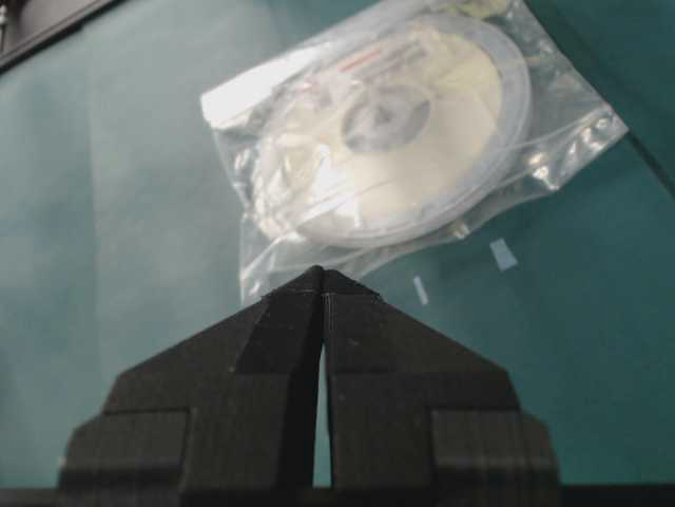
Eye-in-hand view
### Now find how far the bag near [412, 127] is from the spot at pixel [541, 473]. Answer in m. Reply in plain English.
roughly 0.361 m

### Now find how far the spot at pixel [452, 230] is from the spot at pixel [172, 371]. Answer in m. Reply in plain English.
I get 0.302 m.

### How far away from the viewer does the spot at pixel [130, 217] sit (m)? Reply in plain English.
Looks like 0.488 m.

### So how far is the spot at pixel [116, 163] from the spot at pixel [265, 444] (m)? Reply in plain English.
Approximately 0.483 m.

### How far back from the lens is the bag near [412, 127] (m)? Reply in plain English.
That's 0.421 m.

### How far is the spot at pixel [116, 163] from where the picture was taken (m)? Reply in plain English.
I'd say 0.527 m.

